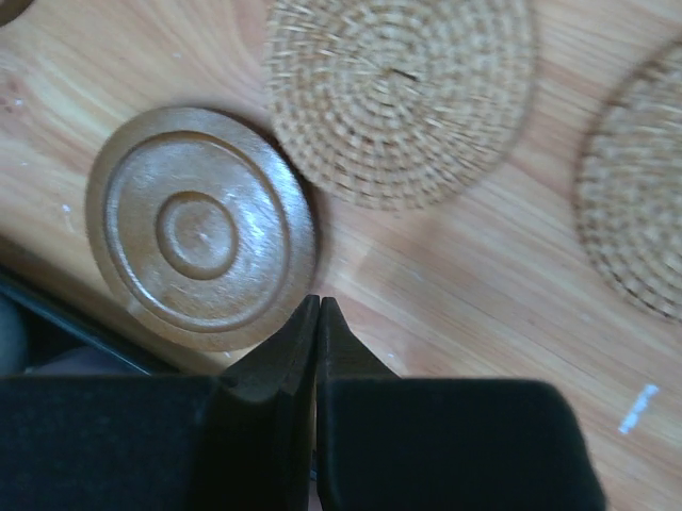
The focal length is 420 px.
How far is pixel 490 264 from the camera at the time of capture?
0.544 ft

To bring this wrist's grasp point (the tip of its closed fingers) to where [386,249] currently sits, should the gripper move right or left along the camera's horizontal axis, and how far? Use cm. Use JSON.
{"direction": "right", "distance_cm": 2.7}

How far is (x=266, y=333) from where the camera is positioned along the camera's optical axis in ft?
0.61

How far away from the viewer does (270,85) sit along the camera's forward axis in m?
0.16

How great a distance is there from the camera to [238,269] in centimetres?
18.3

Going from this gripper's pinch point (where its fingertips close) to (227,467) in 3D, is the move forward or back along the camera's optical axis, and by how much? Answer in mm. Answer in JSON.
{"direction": "back", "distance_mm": 110}

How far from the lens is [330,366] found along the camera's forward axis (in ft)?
0.28

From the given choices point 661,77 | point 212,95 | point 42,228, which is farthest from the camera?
point 42,228

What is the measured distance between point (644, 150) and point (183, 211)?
180 mm

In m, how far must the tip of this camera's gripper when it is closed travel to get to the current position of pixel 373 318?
0.04

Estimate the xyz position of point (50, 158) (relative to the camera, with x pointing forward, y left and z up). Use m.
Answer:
(0.196, 0.137, 0.045)

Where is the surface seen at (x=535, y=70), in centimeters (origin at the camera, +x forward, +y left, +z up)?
(13.9, -6.7, 6.1)

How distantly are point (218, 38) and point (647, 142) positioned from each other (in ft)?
0.53

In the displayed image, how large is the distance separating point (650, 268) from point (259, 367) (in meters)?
0.15

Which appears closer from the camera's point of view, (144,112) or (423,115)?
(423,115)

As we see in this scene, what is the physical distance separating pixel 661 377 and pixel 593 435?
0.125 feet

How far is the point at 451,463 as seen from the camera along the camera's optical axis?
2.9cm

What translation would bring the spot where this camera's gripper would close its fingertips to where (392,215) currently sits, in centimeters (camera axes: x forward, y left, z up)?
(2.0, -2.9, 3.5)

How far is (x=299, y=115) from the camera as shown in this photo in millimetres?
159

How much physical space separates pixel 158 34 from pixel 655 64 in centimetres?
18.2

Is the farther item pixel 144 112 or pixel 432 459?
pixel 144 112

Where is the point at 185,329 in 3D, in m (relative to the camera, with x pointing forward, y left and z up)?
(0.194, 0.071, -0.036)

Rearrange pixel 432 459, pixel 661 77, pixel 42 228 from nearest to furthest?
pixel 432 459 → pixel 661 77 → pixel 42 228

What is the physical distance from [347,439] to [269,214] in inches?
5.73

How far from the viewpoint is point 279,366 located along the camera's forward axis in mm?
84

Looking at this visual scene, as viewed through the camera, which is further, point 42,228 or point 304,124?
point 42,228

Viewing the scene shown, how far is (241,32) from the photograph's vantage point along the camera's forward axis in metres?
0.16
